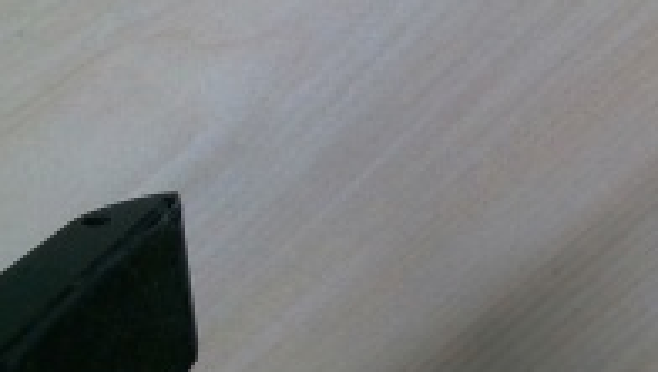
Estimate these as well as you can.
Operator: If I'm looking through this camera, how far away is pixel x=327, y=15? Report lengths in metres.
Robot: 0.163 metres
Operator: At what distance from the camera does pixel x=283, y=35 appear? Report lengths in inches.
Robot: 6.5 inches
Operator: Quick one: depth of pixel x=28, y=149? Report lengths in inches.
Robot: 6.9 inches
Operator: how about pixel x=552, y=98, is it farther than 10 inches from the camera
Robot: No
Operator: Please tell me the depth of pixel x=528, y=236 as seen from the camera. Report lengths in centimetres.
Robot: 14.6 centimetres
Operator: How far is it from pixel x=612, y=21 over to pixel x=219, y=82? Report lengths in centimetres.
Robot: 8.5 centimetres
